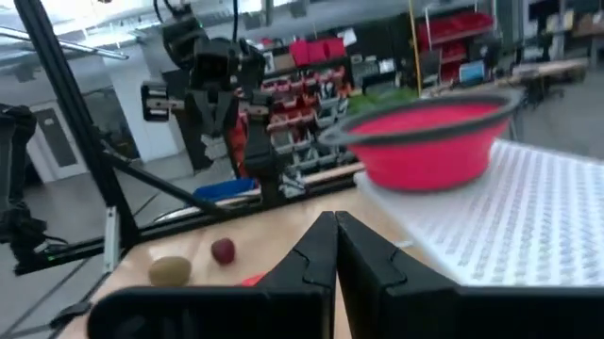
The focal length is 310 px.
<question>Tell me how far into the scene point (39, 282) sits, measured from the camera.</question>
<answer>267.8 cm.</answer>
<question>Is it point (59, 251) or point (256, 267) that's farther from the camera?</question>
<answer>Point (59, 251).</answer>
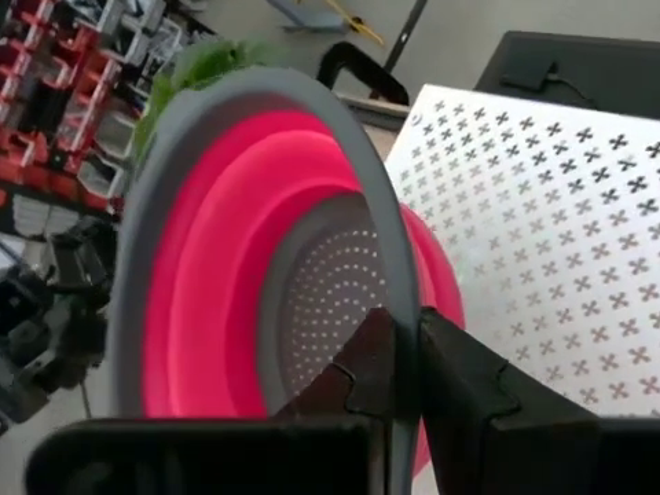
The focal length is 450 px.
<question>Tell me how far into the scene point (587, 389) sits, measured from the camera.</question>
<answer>17.1 cm.</answer>
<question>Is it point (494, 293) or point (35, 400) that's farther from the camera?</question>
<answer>Point (35, 400).</answer>
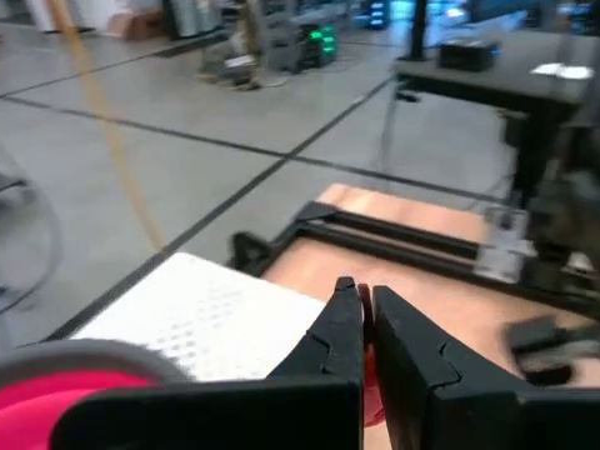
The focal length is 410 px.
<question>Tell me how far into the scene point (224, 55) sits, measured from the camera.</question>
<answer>470.8 cm.</answer>
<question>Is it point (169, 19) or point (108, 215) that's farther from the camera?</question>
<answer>Point (169, 19).</answer>
